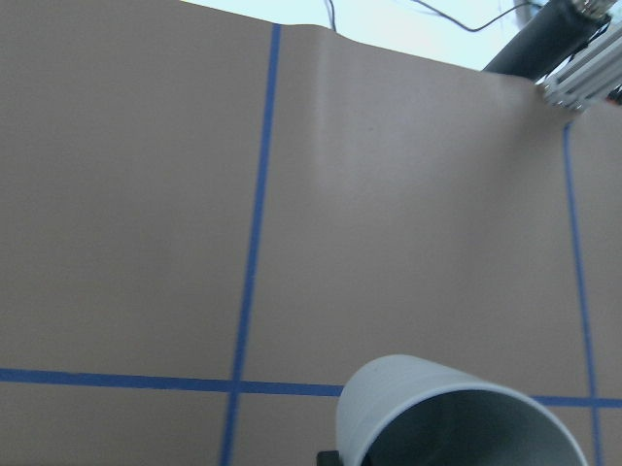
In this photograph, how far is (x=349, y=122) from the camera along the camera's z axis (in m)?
0.510

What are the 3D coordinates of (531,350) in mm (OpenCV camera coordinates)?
(240, 127, 494)

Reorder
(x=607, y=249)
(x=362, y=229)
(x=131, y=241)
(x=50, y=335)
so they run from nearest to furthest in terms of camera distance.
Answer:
(x=50, y=335)
(x=131, y=241)
(x=362, y=229)
(x=607, y=249)

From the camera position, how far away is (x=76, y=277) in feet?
1.266

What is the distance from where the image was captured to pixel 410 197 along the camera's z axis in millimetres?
505

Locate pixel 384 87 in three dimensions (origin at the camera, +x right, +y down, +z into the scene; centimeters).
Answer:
(8.7, -17.6, 53.7)

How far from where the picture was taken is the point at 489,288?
50.1 centimetres

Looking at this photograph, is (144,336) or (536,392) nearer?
(144,336)

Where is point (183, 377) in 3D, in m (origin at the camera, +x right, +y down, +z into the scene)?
(-0.110, 0.122, 0.387)

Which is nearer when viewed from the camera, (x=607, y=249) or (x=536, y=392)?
(x=536, y=392)

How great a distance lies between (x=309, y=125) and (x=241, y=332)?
23.3 centimetres

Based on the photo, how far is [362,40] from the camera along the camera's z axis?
68.5 centimetres

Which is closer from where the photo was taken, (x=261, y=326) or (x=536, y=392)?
(x=261, y=326)

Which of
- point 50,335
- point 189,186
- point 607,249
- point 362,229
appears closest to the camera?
point 50,335

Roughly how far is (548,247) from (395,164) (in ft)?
0.701

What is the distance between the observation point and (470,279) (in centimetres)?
49.8

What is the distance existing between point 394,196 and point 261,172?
0.487 ft

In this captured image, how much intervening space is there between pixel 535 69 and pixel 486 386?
0.559 m

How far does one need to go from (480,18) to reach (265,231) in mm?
587

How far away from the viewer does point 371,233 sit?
1.571 feet

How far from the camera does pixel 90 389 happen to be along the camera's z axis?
36.5cm

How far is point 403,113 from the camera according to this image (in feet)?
1.756

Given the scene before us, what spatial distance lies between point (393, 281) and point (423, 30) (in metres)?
0.462
